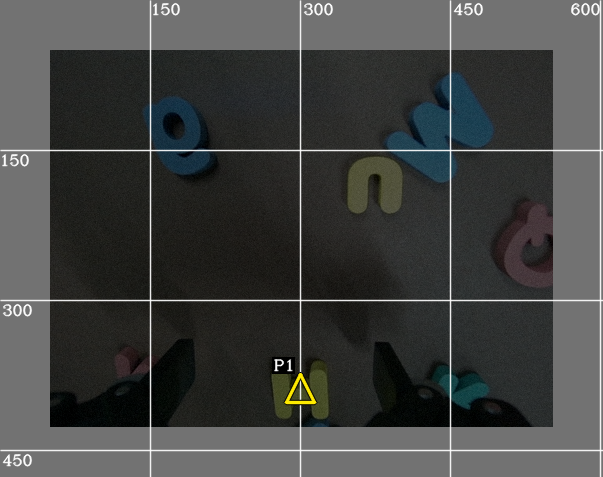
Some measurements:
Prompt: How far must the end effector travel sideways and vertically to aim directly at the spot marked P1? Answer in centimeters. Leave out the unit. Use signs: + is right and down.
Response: 0.8, 1.6

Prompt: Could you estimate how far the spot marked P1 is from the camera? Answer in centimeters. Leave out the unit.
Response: 16.1

